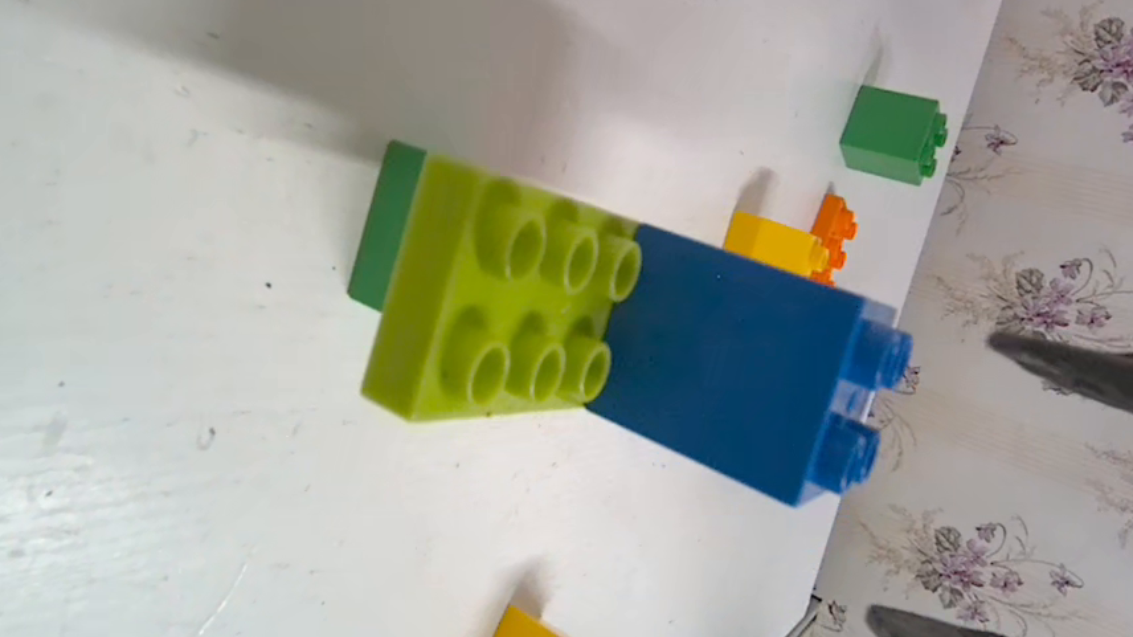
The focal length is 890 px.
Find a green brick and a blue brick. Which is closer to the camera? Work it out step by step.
Green brick: pixel (519, 268), depth ≈ 11.8 cm
Blue brick: pixel (757, 355), depth ≈ 14.0 cm
Compare the depths: 11.8 < 14.0
Closer: green brick
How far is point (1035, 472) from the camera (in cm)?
79.8
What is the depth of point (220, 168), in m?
0.15
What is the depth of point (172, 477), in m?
0.16
